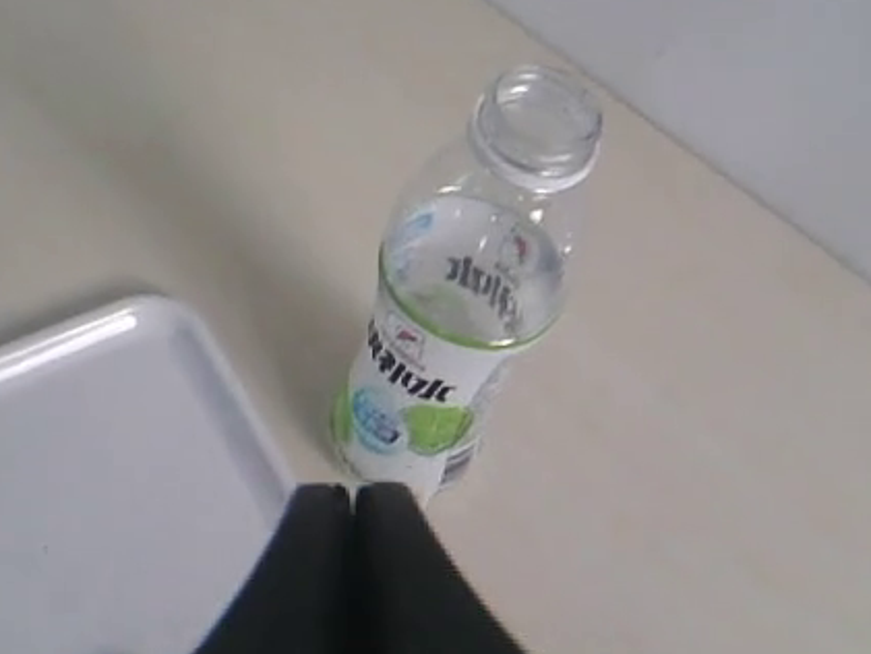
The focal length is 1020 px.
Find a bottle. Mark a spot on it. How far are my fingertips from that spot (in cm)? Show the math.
Where the fingertips would meet: at (355, 561), depth: about 12.0 cm
Bottle: at (476, 249), depth: about 33.6 cm
Ahead = object depth - fingertip depth = 33.6 - 12.0 = 21.6 cm
Right of the fingertips: about 4.3 cm
Down from the fingertips: about -4.2 cm
Distance = sqrt(ahead^2 + right^2 + down^2) = sqrt(21.6^2 + 4.3^2 + (-4.2)^2) = 22.4 cm
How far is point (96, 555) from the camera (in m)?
0.446
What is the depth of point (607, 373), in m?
0.538
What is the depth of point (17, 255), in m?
0.534
